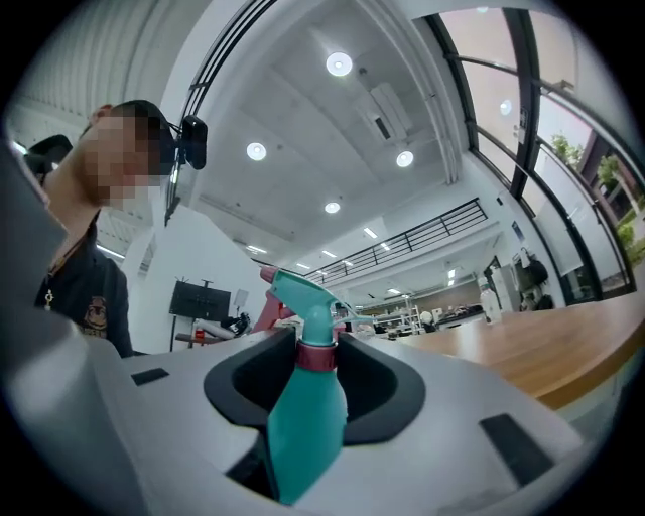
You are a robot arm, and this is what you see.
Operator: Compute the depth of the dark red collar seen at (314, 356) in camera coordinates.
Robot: 0.09 m
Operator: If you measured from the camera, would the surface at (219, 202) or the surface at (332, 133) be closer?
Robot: the surface at (332, 133)
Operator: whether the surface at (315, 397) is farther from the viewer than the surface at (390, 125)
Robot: nope
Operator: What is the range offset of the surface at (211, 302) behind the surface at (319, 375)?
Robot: 2.42 m
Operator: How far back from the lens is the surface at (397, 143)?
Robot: 3.14 m
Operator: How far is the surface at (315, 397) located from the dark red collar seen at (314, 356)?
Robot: 0.03 m
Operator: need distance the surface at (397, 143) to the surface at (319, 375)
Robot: 4.72 m
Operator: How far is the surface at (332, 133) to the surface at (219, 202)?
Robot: 3.91 m
